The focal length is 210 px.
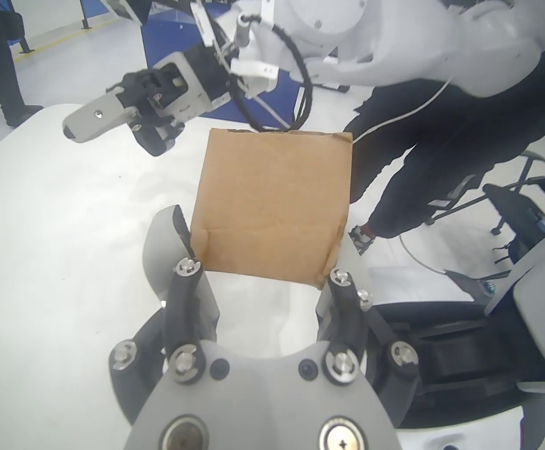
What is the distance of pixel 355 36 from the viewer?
193 mm

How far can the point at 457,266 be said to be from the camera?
1.297 metres

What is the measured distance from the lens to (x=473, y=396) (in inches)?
19.24

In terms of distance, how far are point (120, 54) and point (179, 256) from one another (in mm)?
3622

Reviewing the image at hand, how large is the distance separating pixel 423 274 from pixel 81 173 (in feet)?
3.129

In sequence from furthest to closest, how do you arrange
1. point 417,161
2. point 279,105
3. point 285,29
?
1. point 417,161
2. point 279,105
3. point 285,29

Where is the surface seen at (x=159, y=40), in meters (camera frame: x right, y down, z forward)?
(-0.272, -0.443, 0.465)

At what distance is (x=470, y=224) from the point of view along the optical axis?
1.565 meters

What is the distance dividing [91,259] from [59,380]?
124 millimetres

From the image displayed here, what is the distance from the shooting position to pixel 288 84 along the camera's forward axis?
545 mm

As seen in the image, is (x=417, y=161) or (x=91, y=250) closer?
(x=91, y=250)

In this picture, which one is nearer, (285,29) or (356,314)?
(356,314)

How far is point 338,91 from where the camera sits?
2.881 m

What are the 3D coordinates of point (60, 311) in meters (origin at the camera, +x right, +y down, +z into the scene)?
(-0.215, 0.088, 0.192)

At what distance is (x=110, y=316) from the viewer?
200 mm

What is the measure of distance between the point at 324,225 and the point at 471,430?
0.708 meters

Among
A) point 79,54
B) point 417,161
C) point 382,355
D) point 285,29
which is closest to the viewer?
point 382,355

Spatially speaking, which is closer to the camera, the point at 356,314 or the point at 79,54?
the point at 356,314

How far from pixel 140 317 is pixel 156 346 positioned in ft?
0.558

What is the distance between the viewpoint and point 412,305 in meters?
0.634

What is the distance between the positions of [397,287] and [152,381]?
30.01 inches

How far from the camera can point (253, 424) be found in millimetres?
47

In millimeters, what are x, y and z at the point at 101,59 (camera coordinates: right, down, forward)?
(-2018, -1964, 2221)
